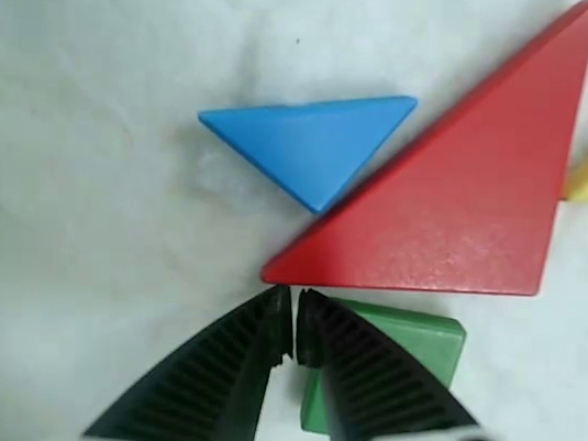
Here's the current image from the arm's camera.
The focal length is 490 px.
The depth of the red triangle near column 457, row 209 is 5 inches.
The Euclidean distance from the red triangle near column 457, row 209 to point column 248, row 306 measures 2 inches.
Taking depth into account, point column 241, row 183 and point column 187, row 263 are 1 inch apart.
